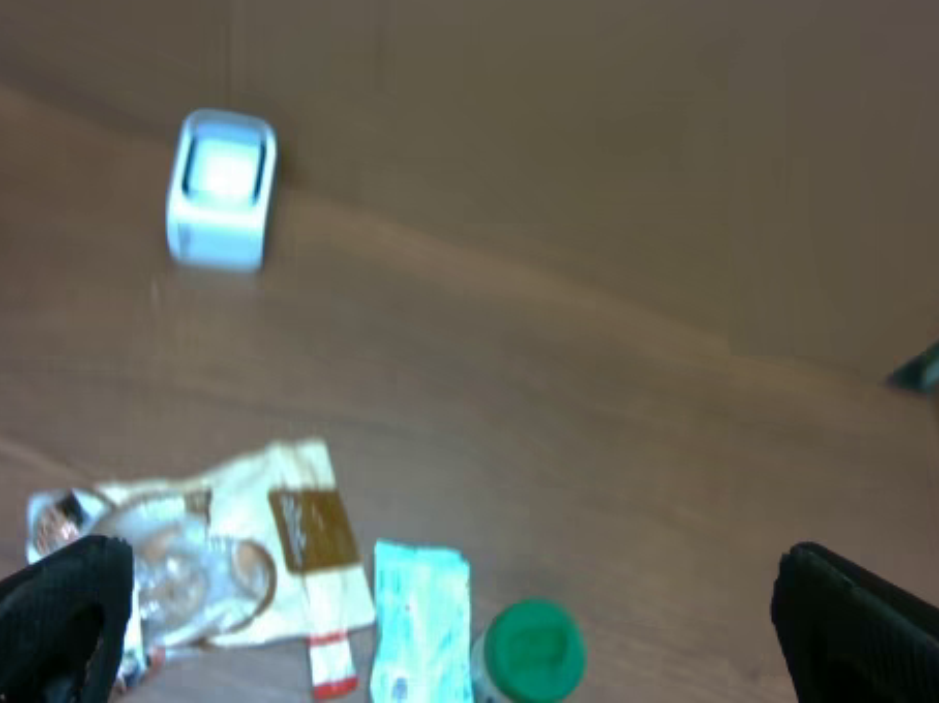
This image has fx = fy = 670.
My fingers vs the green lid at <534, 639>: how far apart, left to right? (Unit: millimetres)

It's 51 mm right.

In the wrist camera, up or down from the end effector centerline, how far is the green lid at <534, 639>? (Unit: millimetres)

Should be 311 mm down.

